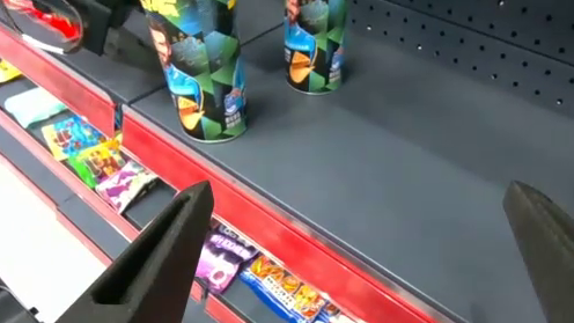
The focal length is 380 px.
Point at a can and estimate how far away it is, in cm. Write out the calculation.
Location: (324, 60)
Edge pixels: (285, 46), (343, 46)
Apparent size = 343 - 285 = 58 px
Actual size ~ 5.8 cm
Depth = focal length * actual size / apparent size = 380 * 5.8 / 58 = 38.0 cm
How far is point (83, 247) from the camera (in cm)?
118.7
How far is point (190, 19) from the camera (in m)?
0.267
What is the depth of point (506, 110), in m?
0.419
